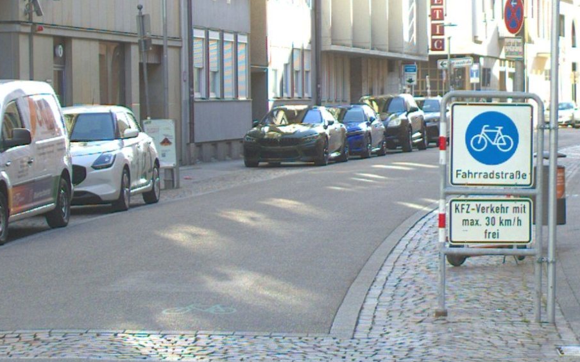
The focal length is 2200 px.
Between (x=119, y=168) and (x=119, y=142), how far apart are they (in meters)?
0.56

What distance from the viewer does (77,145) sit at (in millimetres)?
26537

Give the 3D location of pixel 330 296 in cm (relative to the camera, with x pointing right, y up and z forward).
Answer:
(31, -89, 1697)

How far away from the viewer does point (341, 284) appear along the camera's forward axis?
59.6 ft

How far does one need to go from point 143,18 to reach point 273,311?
29.7 metres

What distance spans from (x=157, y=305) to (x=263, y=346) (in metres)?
2.60

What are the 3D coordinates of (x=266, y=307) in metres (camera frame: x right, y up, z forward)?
(-0.17, -0.93, 16.17)

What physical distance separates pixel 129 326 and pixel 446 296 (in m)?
3.17

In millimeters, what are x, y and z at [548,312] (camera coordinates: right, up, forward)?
(1903, -961, 16173)

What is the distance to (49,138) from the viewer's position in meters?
25.2

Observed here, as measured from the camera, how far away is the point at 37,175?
24517 mm

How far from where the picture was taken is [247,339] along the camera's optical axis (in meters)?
14.3

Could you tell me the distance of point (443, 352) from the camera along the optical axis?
13738mm

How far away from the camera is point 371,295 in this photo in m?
17.4

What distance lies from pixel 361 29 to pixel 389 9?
376 centimetres

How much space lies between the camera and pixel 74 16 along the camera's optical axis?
40.6 meters

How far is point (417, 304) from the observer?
16.6m
